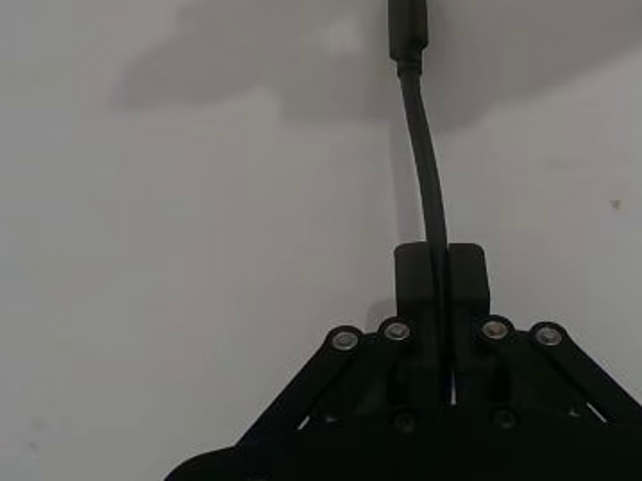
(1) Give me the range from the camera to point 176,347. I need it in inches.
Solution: That's 7.1 inches.
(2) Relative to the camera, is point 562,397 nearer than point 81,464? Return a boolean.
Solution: true
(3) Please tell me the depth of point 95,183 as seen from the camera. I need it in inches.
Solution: 8.0 inches or so.
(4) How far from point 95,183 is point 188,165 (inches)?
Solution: Best guess: 1.0 inches.
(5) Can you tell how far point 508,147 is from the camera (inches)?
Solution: That's 7.0 inches.
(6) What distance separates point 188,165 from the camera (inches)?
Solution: Its depth is about 7.8 inches.
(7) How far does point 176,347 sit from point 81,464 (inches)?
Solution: Best guess: 1.3 inches.
